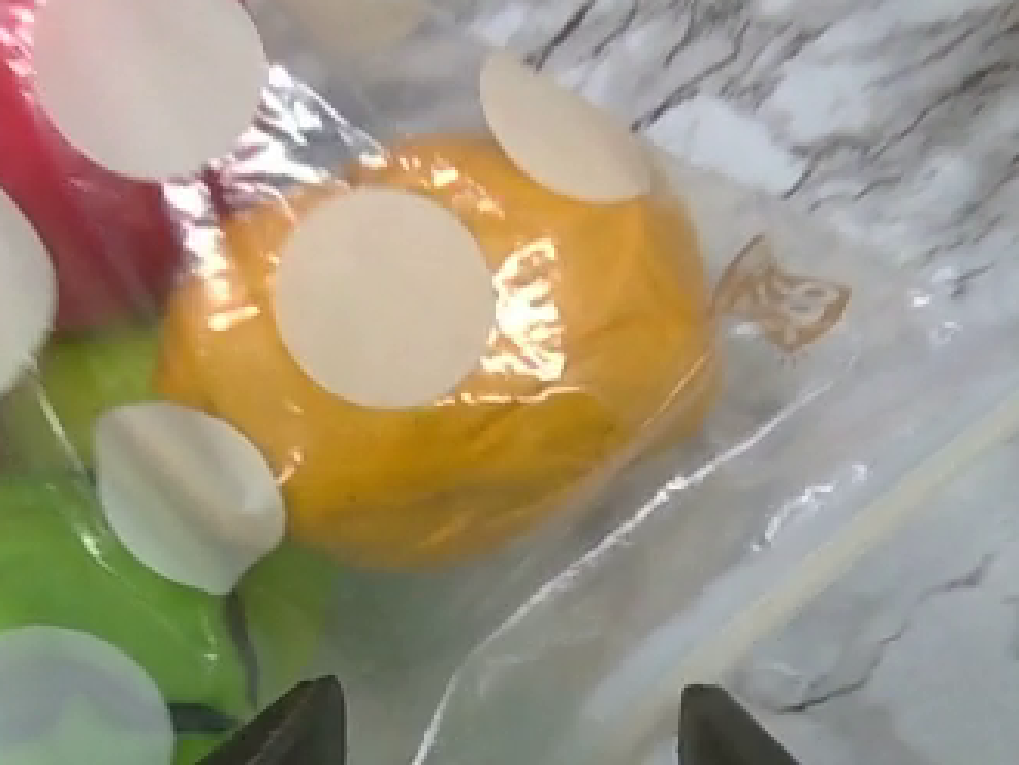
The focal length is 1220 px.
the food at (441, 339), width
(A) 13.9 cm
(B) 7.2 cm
B
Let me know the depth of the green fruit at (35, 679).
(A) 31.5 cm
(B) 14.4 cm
B
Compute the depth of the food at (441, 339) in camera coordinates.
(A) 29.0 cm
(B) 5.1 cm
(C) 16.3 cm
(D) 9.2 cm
C
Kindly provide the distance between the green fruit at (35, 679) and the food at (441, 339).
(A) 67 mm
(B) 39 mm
A
